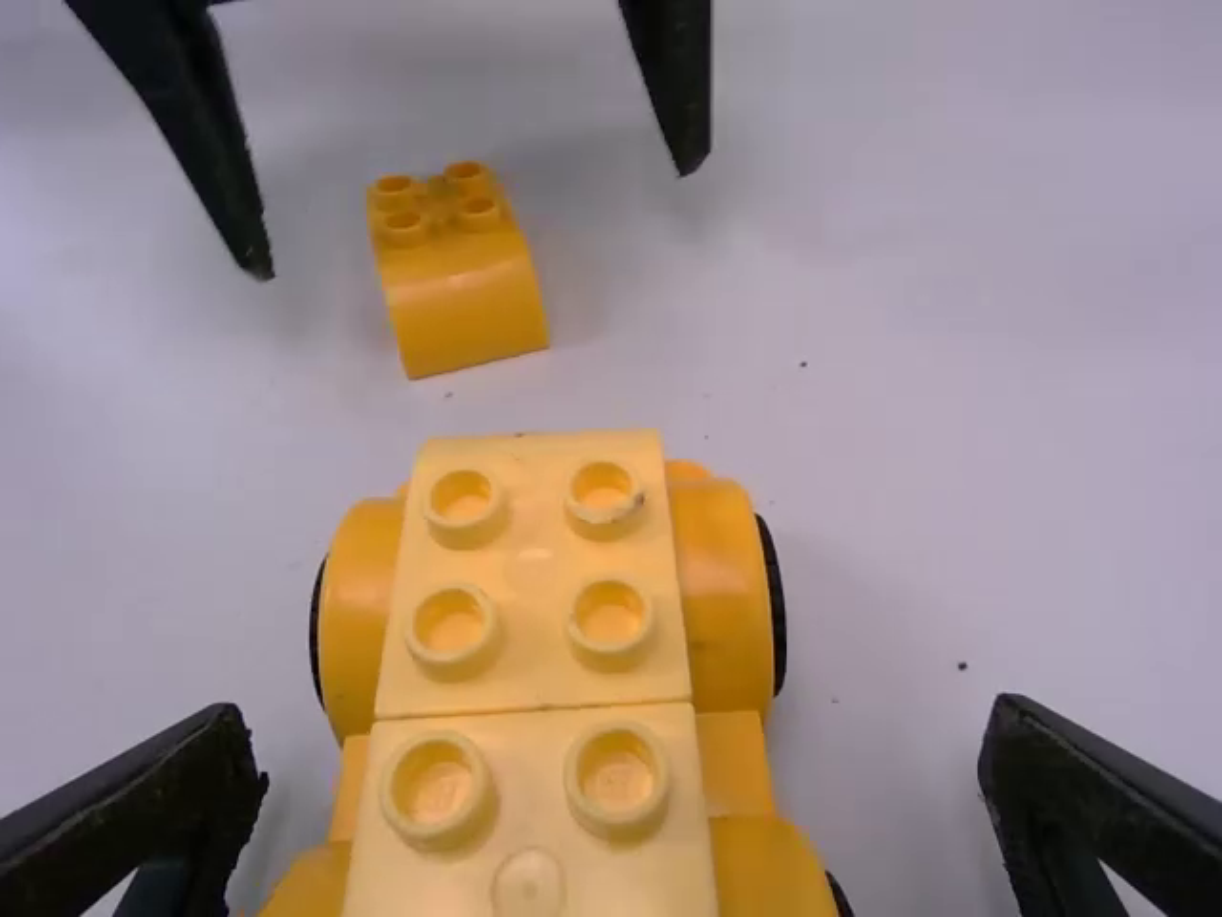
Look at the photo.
Q1. In a top-to-bottom list of what's in the photo, would the car located at column 533, row 631 be placed after the curved block located at column 457, row 287?
A1. yes

Q2. Moving straight at a fixed speed, which of the car located at column 533, row 631 or the curved block located at column 457, row 287 would take the camera more seconds to touch?
A2. the curved block

Q3. Adding atmospheric haze in post, where far objects fade toward gray, which of the curved block located at column 457, row 287 or the car located at column 533, row 631 would fade more toward gray?
A3. the curved block

